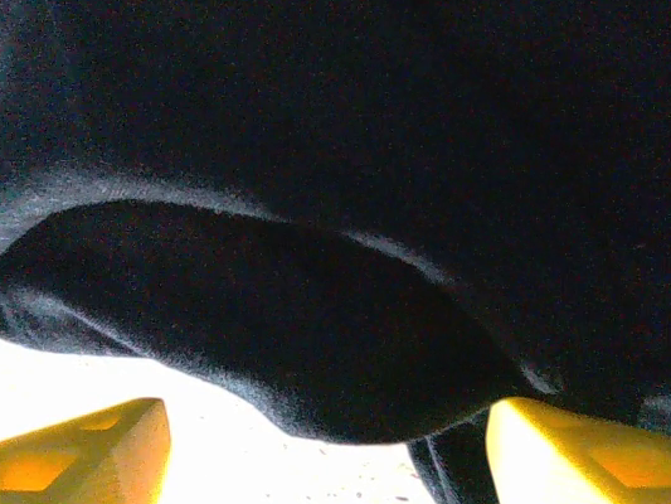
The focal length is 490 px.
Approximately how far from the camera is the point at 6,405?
27.9cm

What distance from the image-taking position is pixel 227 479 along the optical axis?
224 millimetres

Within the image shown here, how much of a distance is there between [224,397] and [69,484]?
0.143m

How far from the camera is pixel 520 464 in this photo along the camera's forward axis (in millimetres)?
81

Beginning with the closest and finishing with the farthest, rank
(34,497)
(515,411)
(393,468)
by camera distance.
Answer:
(34,497) → (515,411) → (393,468)

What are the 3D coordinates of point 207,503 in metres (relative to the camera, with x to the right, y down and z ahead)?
(-0.062, 0.122, 0.239)

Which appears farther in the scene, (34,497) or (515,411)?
(515,411)

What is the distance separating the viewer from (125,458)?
75 millimetres

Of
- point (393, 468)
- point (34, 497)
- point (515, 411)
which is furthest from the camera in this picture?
point (393, 468)

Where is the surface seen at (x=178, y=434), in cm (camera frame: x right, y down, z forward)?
(-7.2, 8.3, 22.4)

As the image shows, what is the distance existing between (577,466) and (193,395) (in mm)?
173

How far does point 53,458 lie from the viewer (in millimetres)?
70

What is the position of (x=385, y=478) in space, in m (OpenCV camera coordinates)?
(0.019, 0.084, 0.185)

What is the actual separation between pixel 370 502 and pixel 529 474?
13.3 centimetres

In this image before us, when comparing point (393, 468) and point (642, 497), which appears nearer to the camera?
point (642, 497)

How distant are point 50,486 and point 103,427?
0.016 meters

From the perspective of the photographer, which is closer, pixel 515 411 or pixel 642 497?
pixel 642 497

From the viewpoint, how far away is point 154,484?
0.087 m

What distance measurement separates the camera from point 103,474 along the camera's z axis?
0.223 ft

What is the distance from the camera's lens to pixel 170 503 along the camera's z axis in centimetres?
25.2

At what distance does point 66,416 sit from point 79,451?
8.83 inches

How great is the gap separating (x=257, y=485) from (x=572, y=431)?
175 millimetres

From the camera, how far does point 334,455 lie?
7.51 inches
